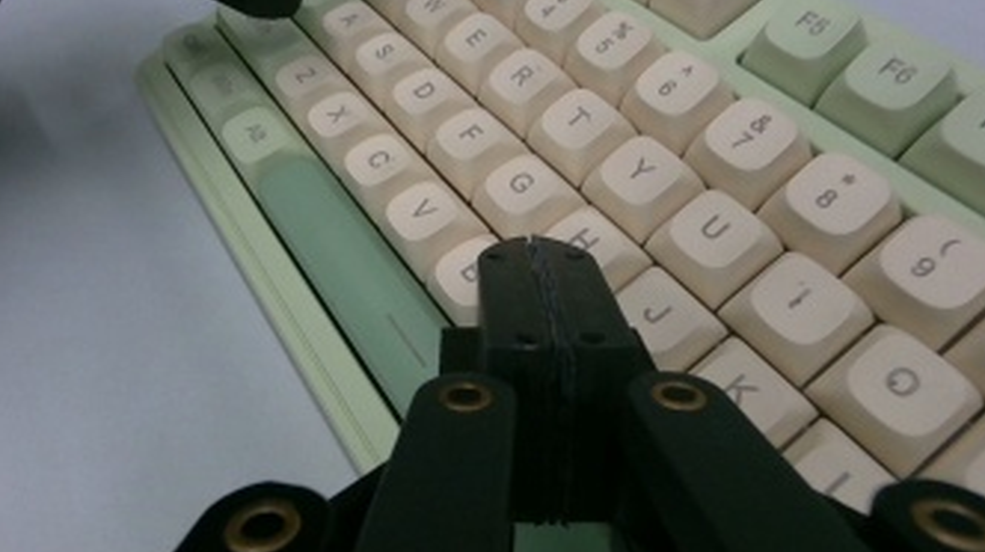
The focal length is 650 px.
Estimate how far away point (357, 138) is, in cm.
14.9
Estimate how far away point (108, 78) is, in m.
0.230
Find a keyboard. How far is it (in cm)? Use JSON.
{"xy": [547, 69], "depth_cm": 14.6}
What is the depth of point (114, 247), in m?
0.186
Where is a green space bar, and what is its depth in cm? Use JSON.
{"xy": [384, 313], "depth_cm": 12.5}
